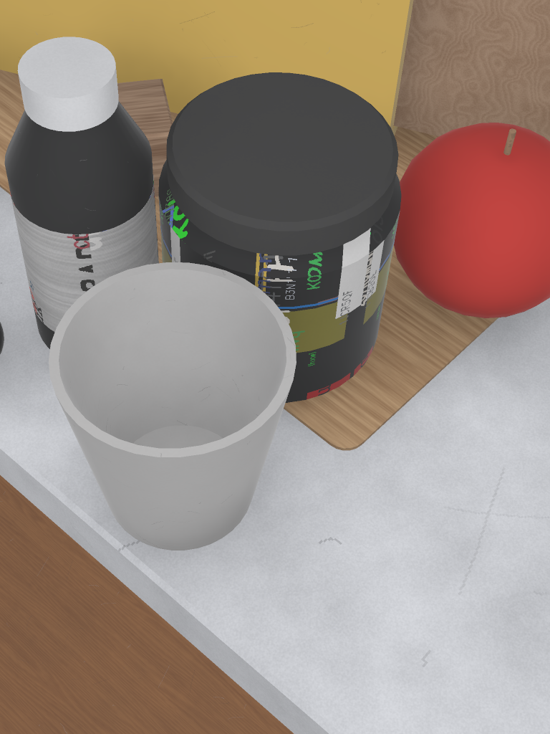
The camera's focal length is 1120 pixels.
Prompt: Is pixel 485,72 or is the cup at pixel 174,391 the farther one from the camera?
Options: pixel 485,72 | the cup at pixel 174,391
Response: pixel 485,72

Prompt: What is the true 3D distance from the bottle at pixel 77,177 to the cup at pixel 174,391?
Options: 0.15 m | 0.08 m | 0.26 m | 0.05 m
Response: 0.08 m

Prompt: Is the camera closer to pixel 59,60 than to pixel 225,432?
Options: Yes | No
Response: Yes

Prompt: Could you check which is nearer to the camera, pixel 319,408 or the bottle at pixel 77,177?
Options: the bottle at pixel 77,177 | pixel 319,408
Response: the bottle at pixel 77,177

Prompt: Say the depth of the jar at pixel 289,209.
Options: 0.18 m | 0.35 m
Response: 0.35 m

